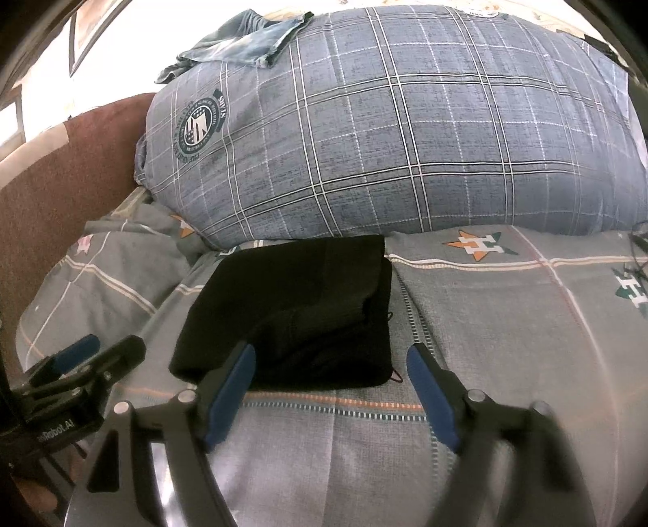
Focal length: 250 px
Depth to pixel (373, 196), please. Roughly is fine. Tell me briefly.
From the lens, pixel (373, 196) is about 379 millimeters away.

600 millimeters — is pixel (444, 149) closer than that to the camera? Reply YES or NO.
YES

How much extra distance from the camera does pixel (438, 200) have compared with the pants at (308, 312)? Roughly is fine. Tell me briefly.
Depth-wise, pixel (438, 200) exceeds the pants at (308, 312) by 193 millimeters.

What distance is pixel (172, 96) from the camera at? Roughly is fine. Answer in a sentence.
Relative to the camera, pixel (172, 96) sits at a depth of 419 millimeters.

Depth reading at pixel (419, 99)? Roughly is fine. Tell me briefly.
Pixel (419, 99) has a depth from the camera of 307 millimeters.

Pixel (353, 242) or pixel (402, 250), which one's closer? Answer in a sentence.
Between pixel (402, 250) and pixel (353, 242), the lens is nearest to pixel (353, 242).

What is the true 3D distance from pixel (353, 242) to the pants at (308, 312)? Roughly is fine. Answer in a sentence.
The 3D distance between pixel (353, 242) and the pants at (308, 312) comes to 92 millimeters.

